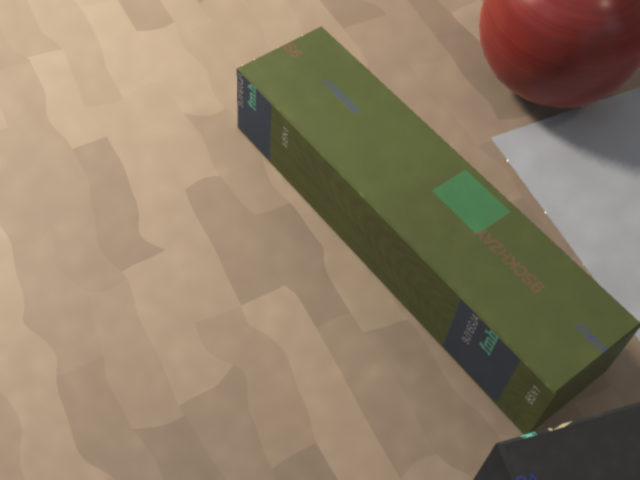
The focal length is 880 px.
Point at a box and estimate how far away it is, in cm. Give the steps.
Location: (432, 229)
Edge pixels: (275, 50), (588, 385)
Apparent size = sqrt((588 - 275)^2 + (385 - 50)^2) = 458 px
Real size: about 17.9 cm
Distance from the camera = focal length * real size / apparent size = 880 * 17.9 / 458 = 34.4 cm
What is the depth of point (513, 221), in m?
0.323
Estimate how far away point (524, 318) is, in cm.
30.0
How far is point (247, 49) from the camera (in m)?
0.417
